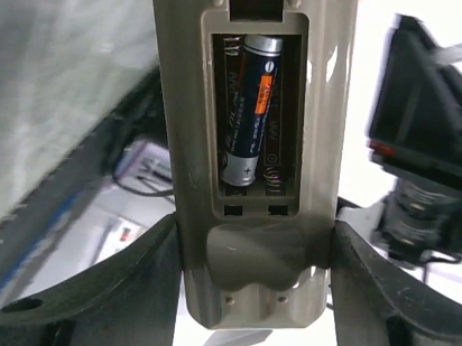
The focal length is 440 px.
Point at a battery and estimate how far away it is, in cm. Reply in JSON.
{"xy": [260, 49], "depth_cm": 10.8}
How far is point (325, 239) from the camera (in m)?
0.14
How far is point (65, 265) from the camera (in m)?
0.50
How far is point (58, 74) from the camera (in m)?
0.20
